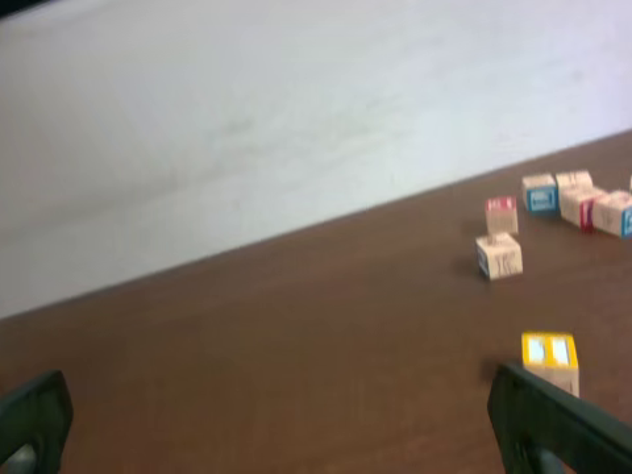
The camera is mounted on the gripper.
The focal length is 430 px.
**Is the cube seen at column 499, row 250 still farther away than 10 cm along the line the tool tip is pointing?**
yes

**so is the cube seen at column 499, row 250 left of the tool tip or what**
no

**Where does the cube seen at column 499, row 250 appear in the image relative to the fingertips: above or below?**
above

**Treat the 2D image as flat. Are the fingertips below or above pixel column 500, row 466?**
above

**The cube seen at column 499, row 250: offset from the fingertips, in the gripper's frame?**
right by 20.0 cm, down by 11.2 cm, forward by 27.9 cm

